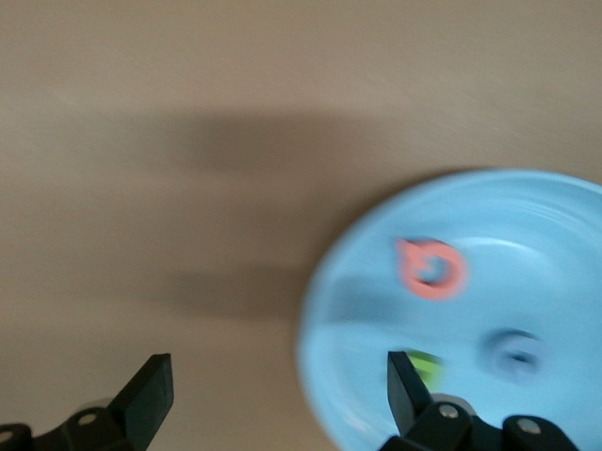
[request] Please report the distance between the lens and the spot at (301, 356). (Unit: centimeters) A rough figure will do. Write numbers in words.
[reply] Twenty-three centimetres.
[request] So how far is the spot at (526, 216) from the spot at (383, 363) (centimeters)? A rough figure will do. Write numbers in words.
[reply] Eleven centimetres.
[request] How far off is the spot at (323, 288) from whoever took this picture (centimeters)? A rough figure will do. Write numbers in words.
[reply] Twenty centimetres.
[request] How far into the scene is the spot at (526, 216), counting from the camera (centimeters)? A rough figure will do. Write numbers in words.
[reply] Eighteen centimetres.
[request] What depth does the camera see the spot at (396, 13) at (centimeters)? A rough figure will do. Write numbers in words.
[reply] Eighteen centimetres.
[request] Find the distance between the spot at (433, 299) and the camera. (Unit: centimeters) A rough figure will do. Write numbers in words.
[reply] Twenty centimetres.
